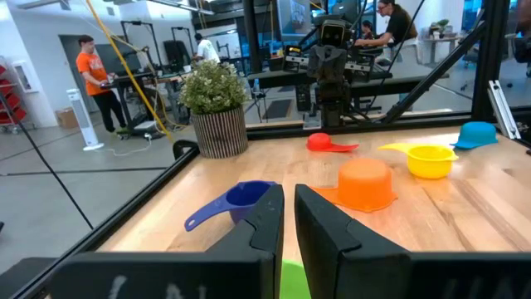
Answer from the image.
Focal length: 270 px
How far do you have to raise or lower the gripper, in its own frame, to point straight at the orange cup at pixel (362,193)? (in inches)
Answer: Shift 5in down.
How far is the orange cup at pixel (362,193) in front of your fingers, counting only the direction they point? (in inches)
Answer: Approximately 10in.
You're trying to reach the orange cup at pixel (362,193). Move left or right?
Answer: The orange cup at pixel (362,193)? right.
